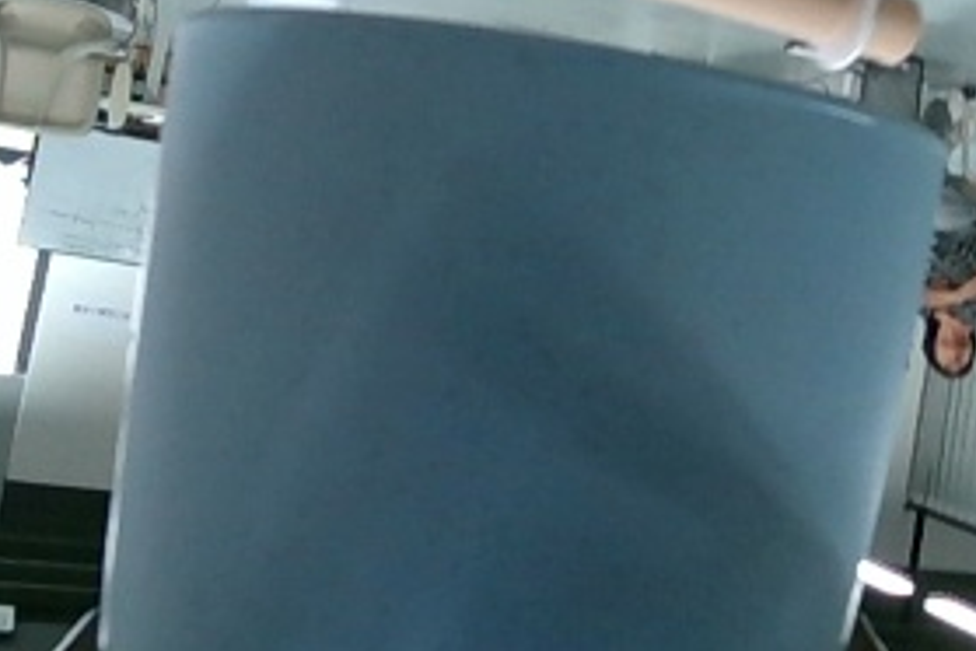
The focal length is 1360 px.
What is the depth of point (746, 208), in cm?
10.5
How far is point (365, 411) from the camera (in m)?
0.103
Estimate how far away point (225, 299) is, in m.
0.110
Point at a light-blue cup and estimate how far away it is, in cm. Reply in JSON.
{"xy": [526, 327], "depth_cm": 10.1}
